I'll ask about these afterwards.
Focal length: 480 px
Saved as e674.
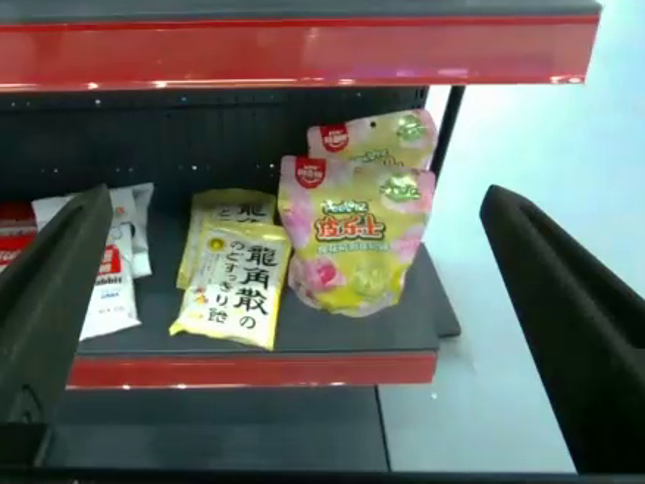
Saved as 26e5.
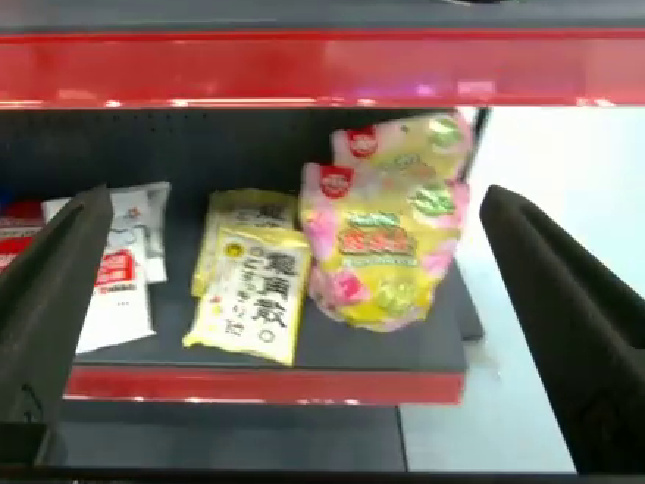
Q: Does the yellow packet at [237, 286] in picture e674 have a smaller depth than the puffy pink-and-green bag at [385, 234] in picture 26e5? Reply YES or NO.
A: NO.
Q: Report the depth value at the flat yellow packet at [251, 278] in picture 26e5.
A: 627 mm.
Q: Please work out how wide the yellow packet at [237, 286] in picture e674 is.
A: 120 mm.
